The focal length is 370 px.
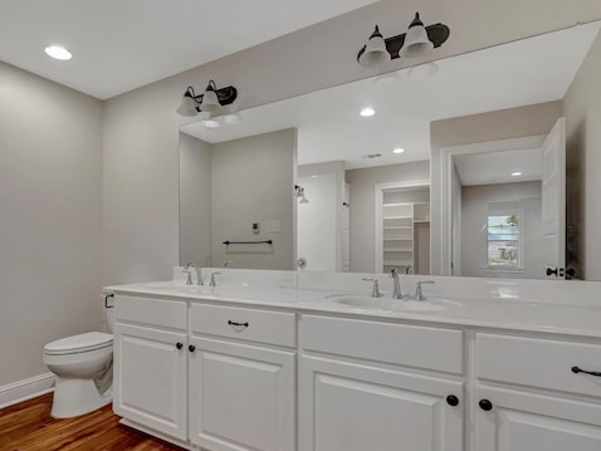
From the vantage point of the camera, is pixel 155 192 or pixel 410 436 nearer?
pixel 410 436

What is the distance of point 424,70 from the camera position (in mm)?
1893

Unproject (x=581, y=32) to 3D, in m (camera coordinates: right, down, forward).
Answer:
(1.11, -0.77, 1.65)

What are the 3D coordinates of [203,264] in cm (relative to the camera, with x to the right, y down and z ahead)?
(-69, 27, 250)

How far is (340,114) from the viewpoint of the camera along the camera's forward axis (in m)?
2.11

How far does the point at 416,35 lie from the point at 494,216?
0.88 metres

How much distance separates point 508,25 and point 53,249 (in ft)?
9.98

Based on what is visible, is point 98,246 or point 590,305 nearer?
point 590,305

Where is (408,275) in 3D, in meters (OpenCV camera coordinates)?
(0.53, 0.26, 1.90)

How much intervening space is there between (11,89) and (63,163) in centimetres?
57

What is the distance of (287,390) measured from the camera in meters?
1.53

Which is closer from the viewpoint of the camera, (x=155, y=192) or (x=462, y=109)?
(x=462, y=109)

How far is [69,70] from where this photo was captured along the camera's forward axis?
8.15 ft

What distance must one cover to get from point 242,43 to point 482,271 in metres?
1.84

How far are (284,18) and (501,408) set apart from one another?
204 centimetres

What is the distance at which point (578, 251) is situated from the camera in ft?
5.24

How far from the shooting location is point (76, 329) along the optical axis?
106 inches

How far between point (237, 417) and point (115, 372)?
0.92m

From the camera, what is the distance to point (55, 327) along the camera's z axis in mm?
2554

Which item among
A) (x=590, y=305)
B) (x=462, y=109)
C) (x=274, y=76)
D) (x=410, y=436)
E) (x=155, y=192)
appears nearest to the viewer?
(x=410, y=436)

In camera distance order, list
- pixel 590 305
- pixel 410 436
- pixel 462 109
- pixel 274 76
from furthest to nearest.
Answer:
pixel 274 76
pixel 462 109
pixel 590 305
pixel 410 436

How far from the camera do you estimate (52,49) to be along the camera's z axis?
87.0 inches

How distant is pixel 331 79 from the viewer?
6.87ft
